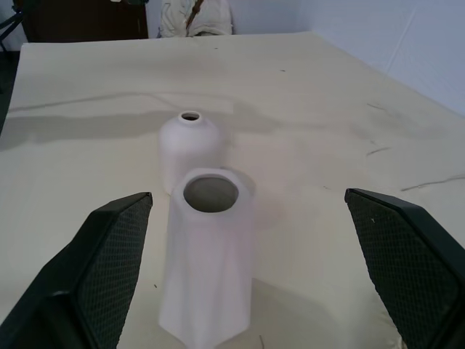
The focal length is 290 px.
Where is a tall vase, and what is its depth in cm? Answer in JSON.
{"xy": [191, 142], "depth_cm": 29.4}
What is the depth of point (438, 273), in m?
0.061
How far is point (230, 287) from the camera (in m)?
0.185
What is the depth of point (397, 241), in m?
0.074
